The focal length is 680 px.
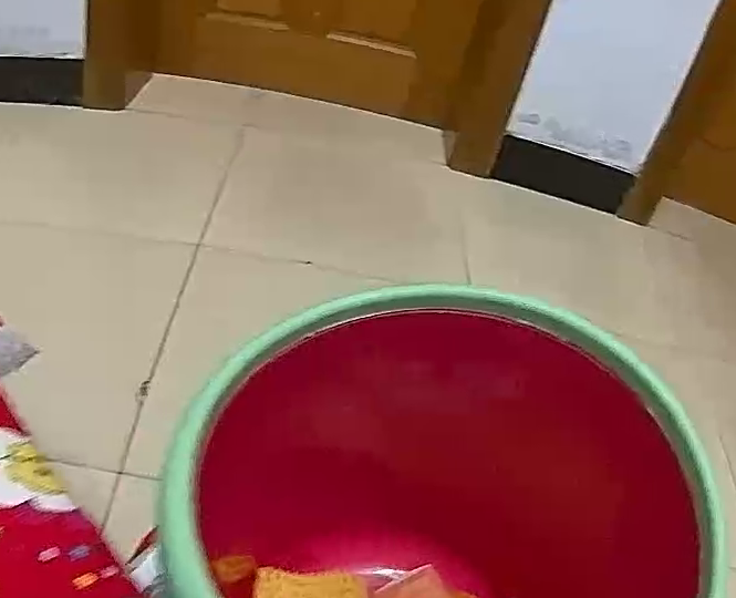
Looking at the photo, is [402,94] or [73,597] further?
[402,94]

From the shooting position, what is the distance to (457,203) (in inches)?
59.29

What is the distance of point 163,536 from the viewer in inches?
8.57

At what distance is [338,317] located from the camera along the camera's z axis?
330mm

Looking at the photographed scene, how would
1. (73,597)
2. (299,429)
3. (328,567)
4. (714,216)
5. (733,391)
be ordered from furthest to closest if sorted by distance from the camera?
(714,216) → (733,391) → (328,567) → (299,429) → (73,597)

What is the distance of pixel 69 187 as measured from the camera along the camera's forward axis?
127.0 centimetres

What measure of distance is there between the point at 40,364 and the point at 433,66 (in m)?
1.199

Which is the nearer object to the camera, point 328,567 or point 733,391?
point 328,567

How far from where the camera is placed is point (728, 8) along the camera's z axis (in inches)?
50.50

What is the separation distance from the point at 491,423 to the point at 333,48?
1459 millimetres

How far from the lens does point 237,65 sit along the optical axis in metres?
1.684

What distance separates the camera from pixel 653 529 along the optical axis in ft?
0.987

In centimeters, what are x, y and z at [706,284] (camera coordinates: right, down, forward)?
(83.5, -7.0, 154.6)

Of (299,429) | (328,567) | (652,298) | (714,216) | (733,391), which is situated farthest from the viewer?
(714,216)

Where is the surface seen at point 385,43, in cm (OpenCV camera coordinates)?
(5.0, -65.2, 164.5)

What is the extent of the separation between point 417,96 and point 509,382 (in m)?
1.478

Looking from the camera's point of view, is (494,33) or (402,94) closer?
(494,33)

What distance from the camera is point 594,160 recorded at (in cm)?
158.2

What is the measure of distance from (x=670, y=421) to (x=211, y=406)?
213mm

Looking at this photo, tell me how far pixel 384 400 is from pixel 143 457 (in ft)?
1.921

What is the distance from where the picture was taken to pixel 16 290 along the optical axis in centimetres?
103.3

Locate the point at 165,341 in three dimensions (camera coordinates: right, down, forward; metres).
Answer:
(-0.311, 0.060, 1.017)

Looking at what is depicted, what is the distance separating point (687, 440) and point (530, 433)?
0.102 metres
